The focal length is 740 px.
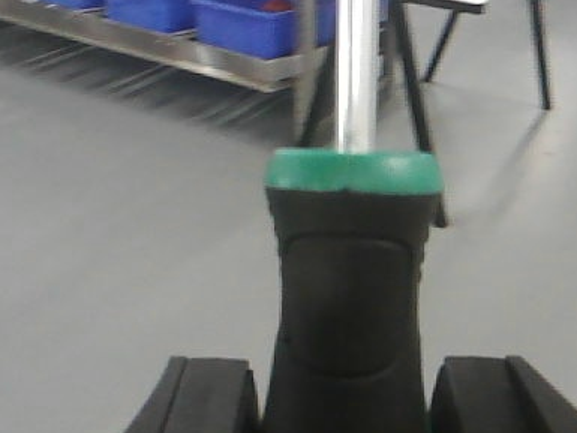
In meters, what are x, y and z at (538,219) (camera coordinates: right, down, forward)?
(0.757, 0.009, 2.194)

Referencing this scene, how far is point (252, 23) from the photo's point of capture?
7.812ft

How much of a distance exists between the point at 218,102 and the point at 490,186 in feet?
3.894

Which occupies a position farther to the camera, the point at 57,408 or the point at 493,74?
the point at 493,74

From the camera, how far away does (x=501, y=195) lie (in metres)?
2.317

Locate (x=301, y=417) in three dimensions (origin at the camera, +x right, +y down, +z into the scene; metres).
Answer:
(0.002, 0.027, 0.101)

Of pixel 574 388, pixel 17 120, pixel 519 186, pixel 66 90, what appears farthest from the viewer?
pixel 66 90

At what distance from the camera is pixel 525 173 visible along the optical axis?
2.434 meters

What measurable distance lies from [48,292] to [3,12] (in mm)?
1551

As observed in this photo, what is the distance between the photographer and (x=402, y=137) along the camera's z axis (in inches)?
105.48

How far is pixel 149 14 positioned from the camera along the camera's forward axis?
2.671 meters

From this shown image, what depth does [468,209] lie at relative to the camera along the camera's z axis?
7.398 feet

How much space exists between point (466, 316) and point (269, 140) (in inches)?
44.88

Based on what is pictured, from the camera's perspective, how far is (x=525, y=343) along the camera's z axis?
68.60 inches

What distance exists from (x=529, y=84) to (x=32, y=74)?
2.121 m

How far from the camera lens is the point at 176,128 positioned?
9.217 feet

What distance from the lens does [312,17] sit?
2392 millimetres

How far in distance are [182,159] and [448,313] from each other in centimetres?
116.0

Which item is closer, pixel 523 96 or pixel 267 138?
pixel 267 138

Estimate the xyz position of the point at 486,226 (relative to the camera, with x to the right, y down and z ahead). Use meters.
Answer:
(0.590, 0.031, 2.172)

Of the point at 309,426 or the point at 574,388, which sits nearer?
the point at 309,426

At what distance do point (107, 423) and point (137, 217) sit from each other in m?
0.810

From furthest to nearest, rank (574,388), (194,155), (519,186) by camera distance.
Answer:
(194,155), (519,186), (574,388)
